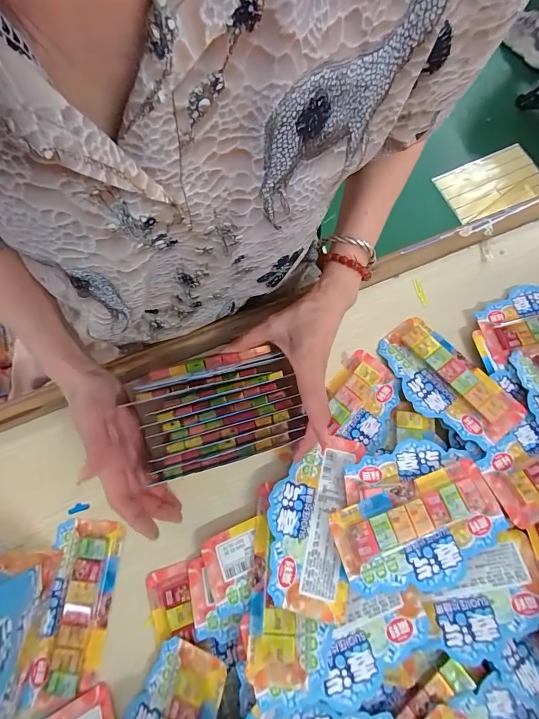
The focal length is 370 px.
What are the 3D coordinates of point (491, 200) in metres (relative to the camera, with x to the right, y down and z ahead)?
(0.749, -0.538, 1.159)

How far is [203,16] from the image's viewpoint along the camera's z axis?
0.116 m

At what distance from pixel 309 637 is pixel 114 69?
0.392 metres

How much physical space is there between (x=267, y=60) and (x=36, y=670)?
49.3 cm

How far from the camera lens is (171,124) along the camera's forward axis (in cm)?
15.2

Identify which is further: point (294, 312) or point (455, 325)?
point (455, 325)

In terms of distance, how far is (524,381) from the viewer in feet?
1.223

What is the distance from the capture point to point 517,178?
3.781ft

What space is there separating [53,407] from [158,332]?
14.0 centimetres

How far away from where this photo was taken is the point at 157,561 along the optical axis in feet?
1.237

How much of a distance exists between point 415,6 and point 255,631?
434mm

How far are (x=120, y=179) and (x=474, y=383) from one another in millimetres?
356

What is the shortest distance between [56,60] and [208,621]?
0.407 metres

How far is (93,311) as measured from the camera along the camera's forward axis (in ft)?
0.925

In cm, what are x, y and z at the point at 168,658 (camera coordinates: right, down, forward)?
(-8.6, 25.7, 35.0)

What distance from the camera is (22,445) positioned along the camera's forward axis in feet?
1.324

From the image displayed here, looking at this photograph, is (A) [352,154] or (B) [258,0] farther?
(A) [352,154]

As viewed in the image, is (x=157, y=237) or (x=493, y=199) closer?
(x=157, y=237)

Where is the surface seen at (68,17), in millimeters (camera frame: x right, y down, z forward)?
(-67, -114, 115)

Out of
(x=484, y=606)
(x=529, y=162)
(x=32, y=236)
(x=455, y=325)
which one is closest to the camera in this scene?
(x=32, y=236)

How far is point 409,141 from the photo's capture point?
0.271 meters

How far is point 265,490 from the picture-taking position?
37.5 cm

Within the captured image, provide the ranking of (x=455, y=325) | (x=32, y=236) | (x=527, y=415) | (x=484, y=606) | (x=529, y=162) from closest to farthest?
1. (x=32, y=236)
2. (x=484, y=606)
3. (x=527, y=415)
4. (x=455, y=325)
5. (x=529, y=162)
